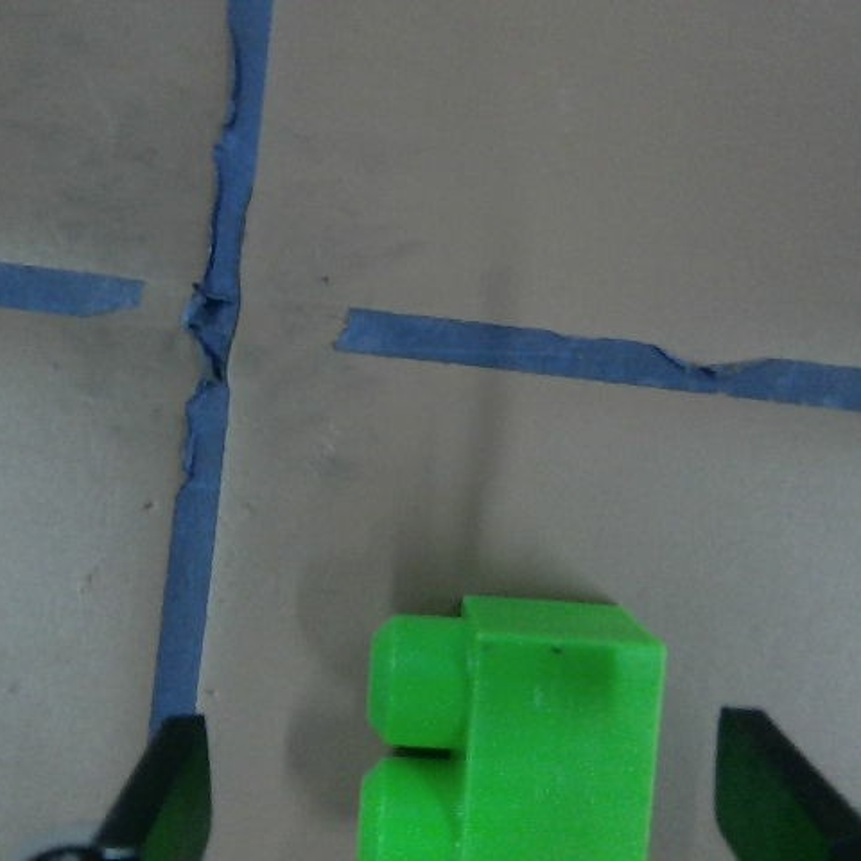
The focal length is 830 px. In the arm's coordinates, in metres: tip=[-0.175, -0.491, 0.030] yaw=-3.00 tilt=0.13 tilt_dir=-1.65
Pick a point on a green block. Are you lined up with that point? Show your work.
Green block: pixel (537, 736)
Going straight down, the gripper lands at: (456, 726)
Error right in the image ≈ 0.015 m
Error up in the image ≈ -0.002 m
Image right, in the arm's axes = (cos(yaw), sin(yaw)) = (cos(-3.00), sin(-3.00)) = (-0.990, -0.141)
Image up, in the arm's axes = (-sin(yaw), cos(yaw)) = (0.141, -0.990)
Move = error right × image right + error up × image up = 0.015 × (-0.990, -0.141) + (-0.002) × (0.141, -0.990) = (-0.015, 0.000) m
New position = tip + move = (-0.175, -0.491) + (-0.015, 0.000) = (-0.190, -0.491) m
Length of the move = √((-0.015)² + 0.000²) = 0.015 m
Lined up (within 0.02 m)? 0.015 < 0.02, so yes
